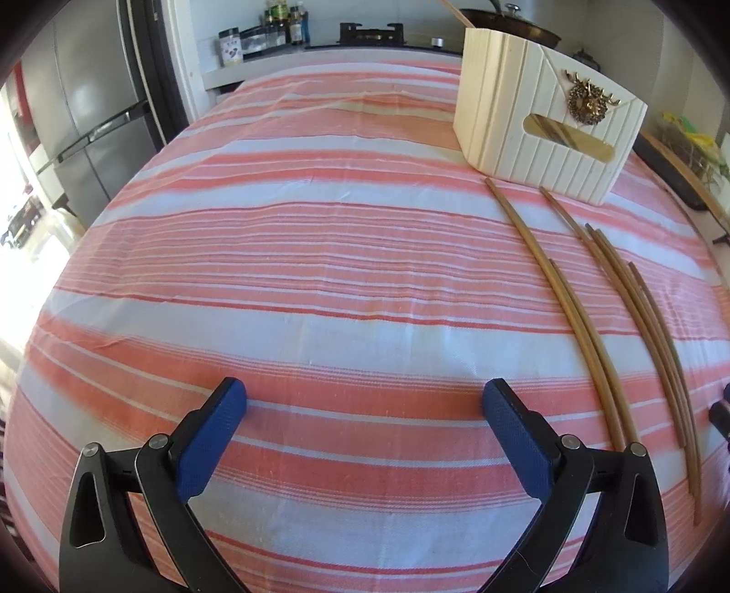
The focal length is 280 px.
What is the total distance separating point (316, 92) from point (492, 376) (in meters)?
0.439

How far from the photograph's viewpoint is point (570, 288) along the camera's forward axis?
0.132m

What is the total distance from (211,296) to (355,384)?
0.297ft

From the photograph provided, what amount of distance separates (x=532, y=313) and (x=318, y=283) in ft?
0.370

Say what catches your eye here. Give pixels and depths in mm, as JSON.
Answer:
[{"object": "white box", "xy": [548, 132], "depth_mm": 154}, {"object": "striped cloth", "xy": [297, 283], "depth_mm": 140}]

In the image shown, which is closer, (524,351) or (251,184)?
(524,351)

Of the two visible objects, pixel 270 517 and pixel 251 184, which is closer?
pixel 270 517

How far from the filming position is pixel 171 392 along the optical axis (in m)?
0.106

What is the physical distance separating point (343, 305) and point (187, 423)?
85 mm

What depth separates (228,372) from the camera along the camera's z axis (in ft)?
0.372

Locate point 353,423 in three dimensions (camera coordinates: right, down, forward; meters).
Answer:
(-0.003, 0.047, 0.103)

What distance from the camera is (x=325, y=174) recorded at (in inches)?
7.62

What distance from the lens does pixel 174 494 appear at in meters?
0.044

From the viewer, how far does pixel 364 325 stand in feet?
0.416

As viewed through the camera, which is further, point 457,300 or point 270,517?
point 457,300

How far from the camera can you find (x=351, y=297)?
0.443 ft

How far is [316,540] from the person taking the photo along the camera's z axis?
75 millimetres

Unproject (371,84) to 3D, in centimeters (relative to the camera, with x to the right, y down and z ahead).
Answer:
(1.4, -35.5, 36.0)
